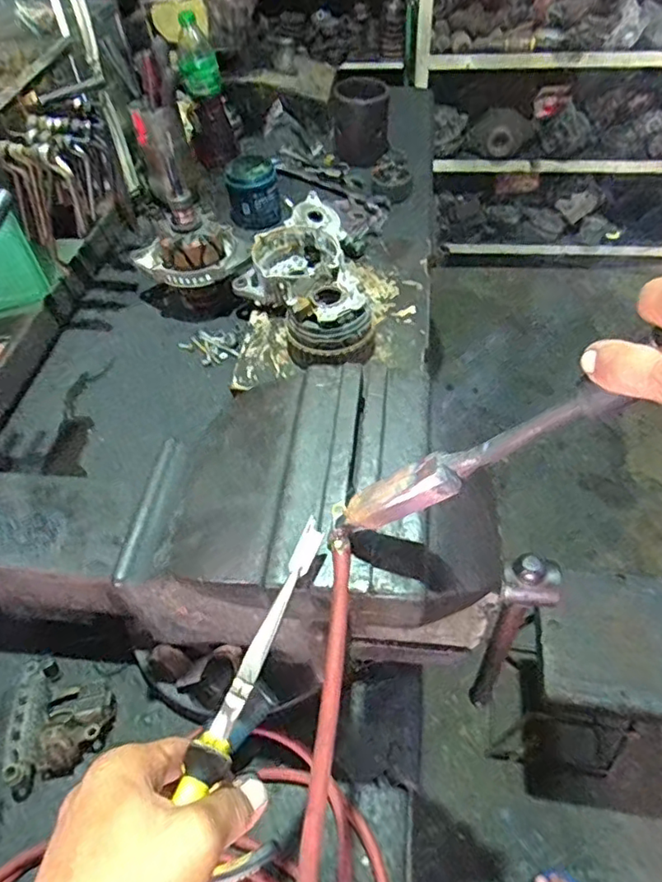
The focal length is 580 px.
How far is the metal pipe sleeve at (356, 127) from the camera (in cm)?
120.9
